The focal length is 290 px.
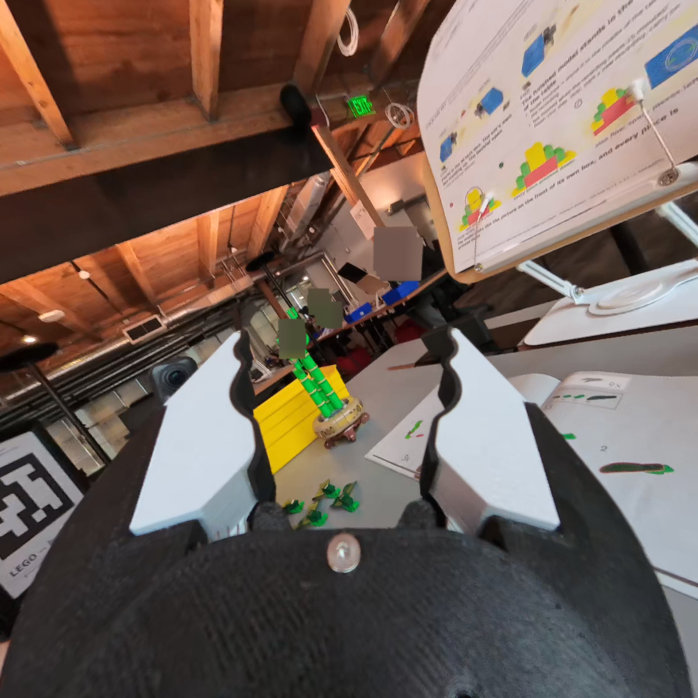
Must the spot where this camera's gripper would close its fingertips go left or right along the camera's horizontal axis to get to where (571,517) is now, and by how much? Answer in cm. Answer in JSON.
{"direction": "right", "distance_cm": 4.6}

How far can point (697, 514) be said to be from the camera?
157 millimetres

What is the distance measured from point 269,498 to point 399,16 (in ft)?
16.88

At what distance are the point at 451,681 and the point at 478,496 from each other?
31 mm

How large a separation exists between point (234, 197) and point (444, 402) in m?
3.46

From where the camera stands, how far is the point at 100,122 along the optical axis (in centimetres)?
254.3

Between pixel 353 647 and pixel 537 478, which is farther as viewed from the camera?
pixel 537 478

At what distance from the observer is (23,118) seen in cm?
228.1

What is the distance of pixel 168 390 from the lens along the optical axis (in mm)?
300

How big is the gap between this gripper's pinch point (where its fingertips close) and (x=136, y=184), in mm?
3419

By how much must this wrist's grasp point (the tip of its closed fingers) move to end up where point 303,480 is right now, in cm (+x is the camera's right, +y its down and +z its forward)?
(-7.3, 22.5, 32.0)

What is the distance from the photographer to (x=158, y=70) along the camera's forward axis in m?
2.52

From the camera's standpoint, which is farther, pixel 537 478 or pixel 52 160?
pixel 52 160

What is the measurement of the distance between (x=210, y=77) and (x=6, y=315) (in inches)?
177.90

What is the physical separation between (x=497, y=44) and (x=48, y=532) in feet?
3.64

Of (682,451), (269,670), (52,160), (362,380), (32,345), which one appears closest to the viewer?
(269,670)

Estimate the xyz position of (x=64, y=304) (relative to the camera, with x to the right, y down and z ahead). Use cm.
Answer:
(-465.6, -72.3, 479.3)

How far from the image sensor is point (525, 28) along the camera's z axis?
1.032 ft

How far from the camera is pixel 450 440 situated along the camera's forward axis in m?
0.07

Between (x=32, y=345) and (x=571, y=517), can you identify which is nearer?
(x=571, y=517)

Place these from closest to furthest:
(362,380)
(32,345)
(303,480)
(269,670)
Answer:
1. (269,670)
2. (303,480)
3. (362,380)
4. (32,345)

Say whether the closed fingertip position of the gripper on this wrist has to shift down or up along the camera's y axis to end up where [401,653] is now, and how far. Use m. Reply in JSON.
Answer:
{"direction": "down", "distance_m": 0.055}

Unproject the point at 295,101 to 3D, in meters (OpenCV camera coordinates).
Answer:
(-0.564, -2.598, 3.080)

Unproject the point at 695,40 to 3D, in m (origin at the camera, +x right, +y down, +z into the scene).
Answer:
(0.264, -0.235, 0.223)

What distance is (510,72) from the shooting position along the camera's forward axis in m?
0.34

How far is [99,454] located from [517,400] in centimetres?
310.3

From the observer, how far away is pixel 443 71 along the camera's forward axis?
16.33 inches
